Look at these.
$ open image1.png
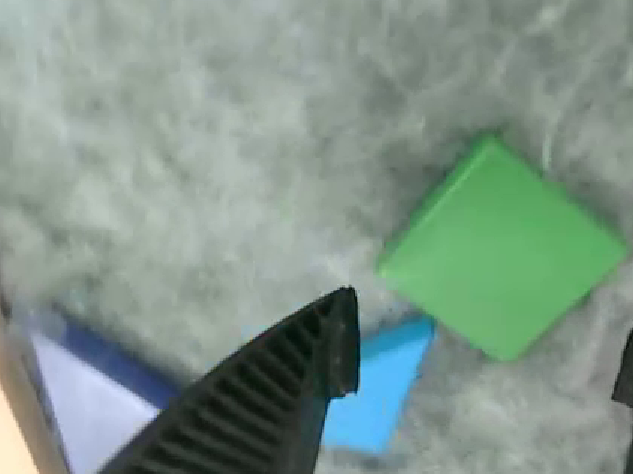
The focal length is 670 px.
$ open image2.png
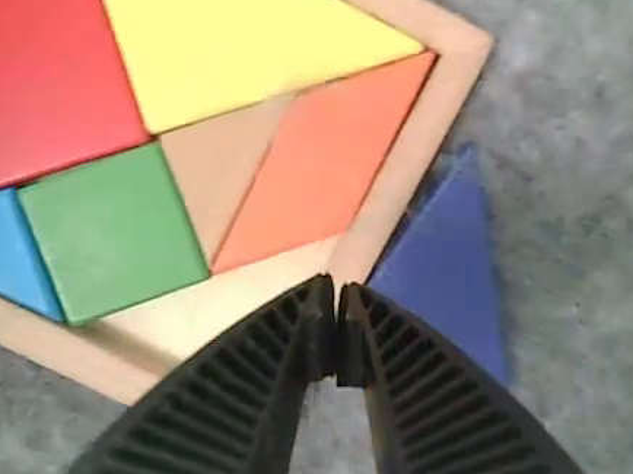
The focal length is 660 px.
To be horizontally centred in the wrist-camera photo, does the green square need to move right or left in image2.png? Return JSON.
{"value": "right"}
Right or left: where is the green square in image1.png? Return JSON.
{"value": "right"}
